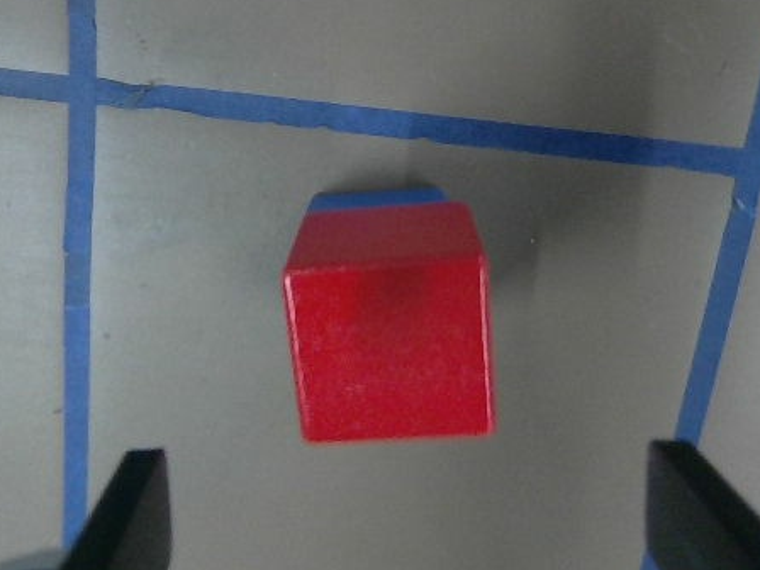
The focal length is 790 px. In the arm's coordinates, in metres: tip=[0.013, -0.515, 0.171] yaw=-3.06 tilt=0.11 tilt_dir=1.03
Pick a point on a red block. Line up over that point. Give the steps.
Red block: pixel (389, 343)
Spot straight below the gripper: (401, 383)
Error right in the picture ≈ -0.003 m
Error up in the picture ≈ 0.010 m
Picture right, in the arm's axes = (cos(yaw), sin(yaw)) = (cos(-3.06), sin(-3.06)) = (-0.997, -0.082)
Picture up, in the arm's axes = (-sin(yaw), cos(yaw)) = (0.082, -0.997)
Move = error right × picture right + error up × picture up = -0.003 × (-0.997, -0.082) + 0.010 × (0.082, -0.997) = (0.004, -0.010) m
Goal = tip + move = (0.013, -0.515) + (0.004, -0.010) = (0.017, -0.525) m
Length of the move = √(0.004² + (-0.010)²) = 0.011 m
Lined up already (within 0.02 m)? 0.011 < 0.02, so yes
